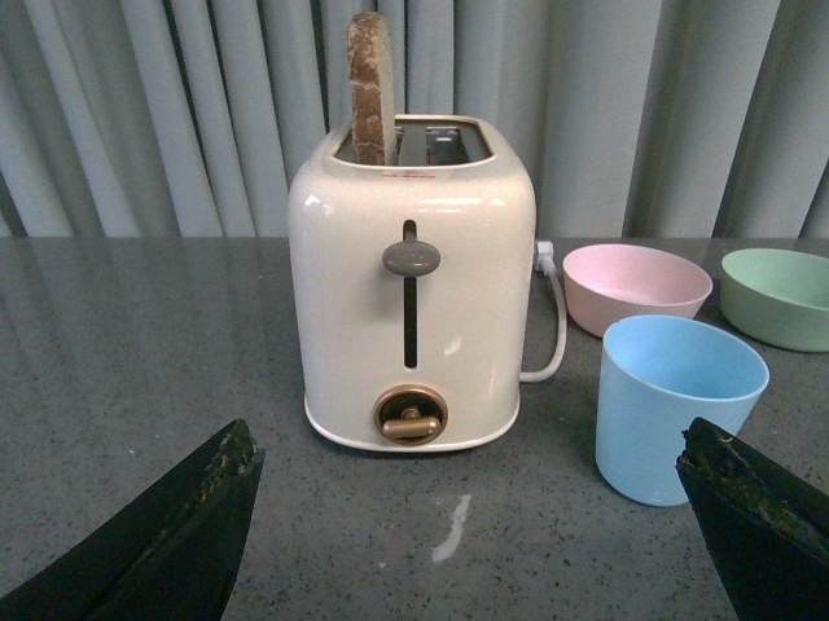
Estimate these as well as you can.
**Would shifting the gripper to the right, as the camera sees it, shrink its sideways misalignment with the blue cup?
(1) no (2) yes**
2

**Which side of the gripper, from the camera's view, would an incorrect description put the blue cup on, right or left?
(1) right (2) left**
2

